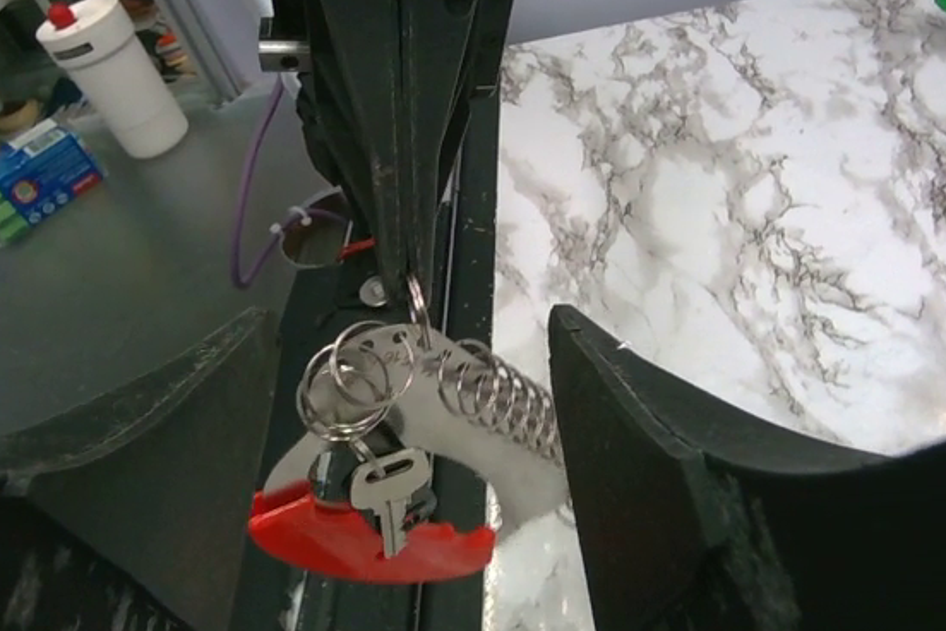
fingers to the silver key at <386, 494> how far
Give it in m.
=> 0.065
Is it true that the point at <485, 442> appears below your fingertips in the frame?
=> yes
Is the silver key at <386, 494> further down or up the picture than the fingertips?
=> down
